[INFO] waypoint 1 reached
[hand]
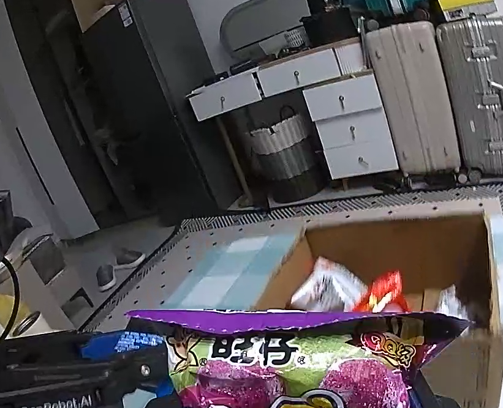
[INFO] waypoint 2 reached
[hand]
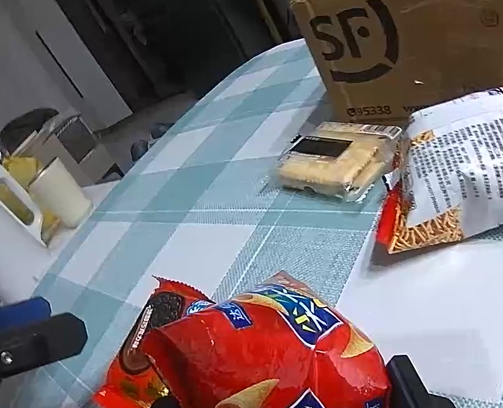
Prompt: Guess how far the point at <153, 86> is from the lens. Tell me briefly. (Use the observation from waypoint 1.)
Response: From where the picture was taken, the point at <153, 86> is about 7.6 feet away.

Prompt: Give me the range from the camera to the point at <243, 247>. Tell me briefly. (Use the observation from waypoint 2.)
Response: The range from the camera to the point at <243, 247> is 0.8 feet.

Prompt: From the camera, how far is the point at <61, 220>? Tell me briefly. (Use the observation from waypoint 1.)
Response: The point at <61, 220> is at a depth of 11.2 feet.

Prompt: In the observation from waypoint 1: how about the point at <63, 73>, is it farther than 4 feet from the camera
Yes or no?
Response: yes

